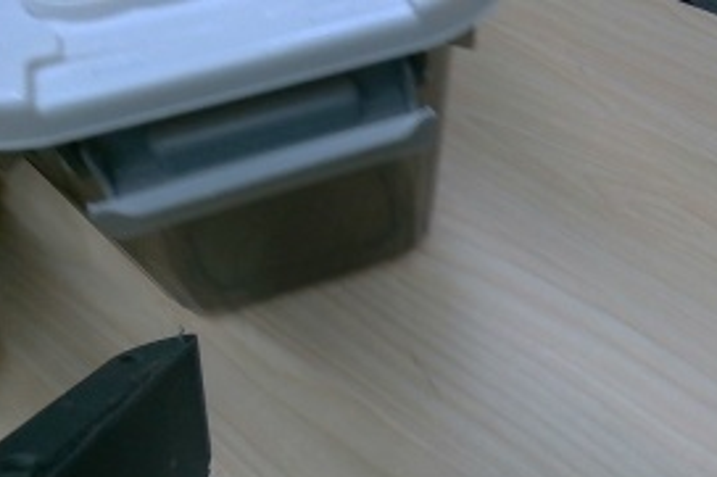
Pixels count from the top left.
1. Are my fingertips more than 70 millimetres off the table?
Yep
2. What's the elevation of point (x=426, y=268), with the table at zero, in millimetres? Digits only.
0
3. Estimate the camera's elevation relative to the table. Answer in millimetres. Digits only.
215
